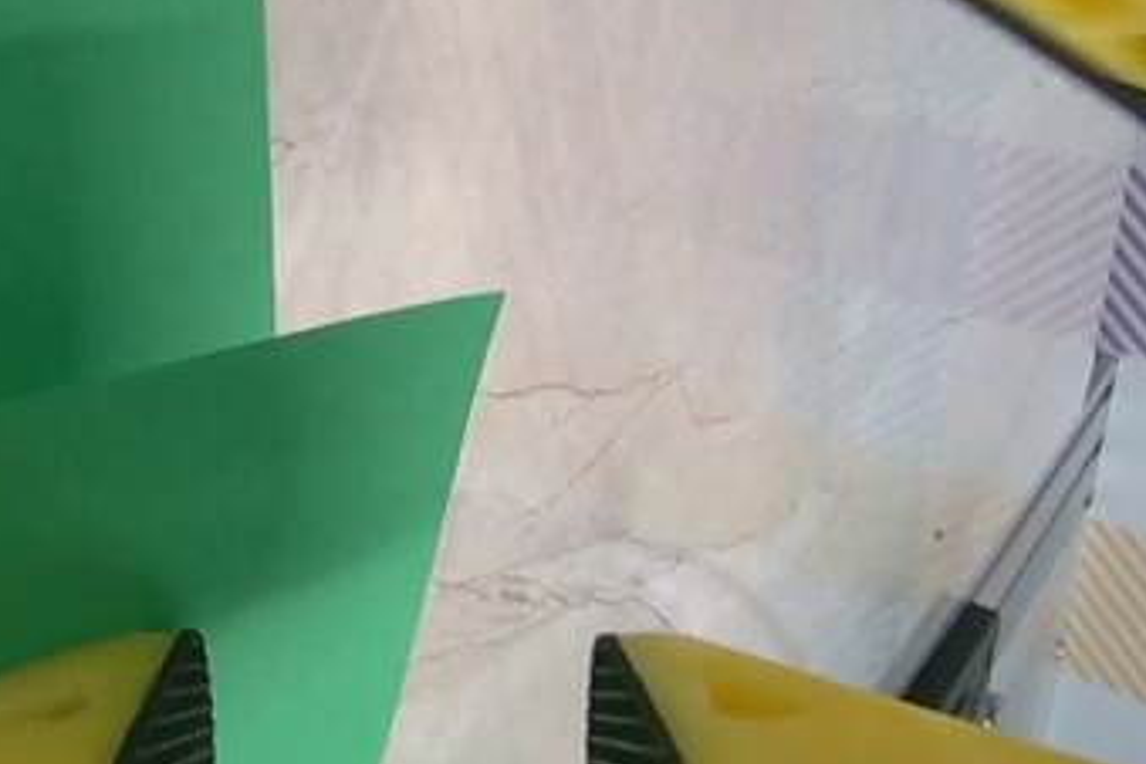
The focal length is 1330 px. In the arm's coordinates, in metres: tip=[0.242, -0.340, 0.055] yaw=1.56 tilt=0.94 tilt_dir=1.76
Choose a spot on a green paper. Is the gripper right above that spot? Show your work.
Green paper: at (251, 491)
Spot straight below the gripper: (111, 568)
Error right in the picture ≈ 0.017 m
Error up in the picture ≈ 0.000 m
Picture right, in the arm's axes = (cos(yaw), sin(yaw)) = (cos(1.56), sin(1.56)) = (0.011, 1.000)
Picture up, in the arm's axes = (-sin(yaw), cos(yaw)) = (-1.000, 0.011)
Move = error right * picture right + error up * picture up = 0.017 * (0.011, 1.000) + 0.000 * (-1.000, 0.011) = (0.000, 0.017) m
Goal = tip + move = (0.242, -0.340) + (0.000, 0.017) = (0.242, -0.323) m
Distance to move = sqrt(0.000^2 + 0.017^2) = 0.017 m
Lined up (within 0.02 m)? 0.017 < 0.02, so yes
